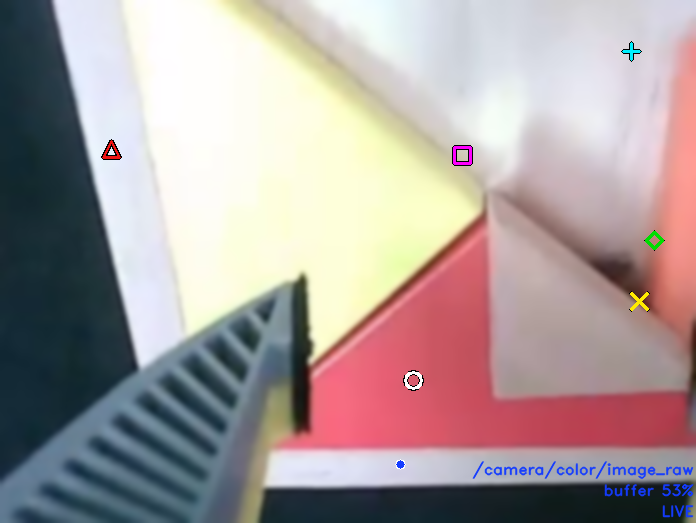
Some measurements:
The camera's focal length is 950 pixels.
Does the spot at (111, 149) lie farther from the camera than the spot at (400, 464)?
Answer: No
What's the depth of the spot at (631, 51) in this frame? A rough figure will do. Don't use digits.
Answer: Fifteen centimetres
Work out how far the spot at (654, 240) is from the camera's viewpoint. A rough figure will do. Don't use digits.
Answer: Sixteen centimetres
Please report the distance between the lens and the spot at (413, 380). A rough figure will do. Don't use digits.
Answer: Eighteen centimetres
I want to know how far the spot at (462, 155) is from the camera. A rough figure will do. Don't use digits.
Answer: Sixteen centimetres
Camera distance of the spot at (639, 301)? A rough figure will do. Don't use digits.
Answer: Seventeen centimetres
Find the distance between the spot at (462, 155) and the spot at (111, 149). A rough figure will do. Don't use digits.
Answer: Six centimetres
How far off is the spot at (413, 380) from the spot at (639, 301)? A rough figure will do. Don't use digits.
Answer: Four centimetres
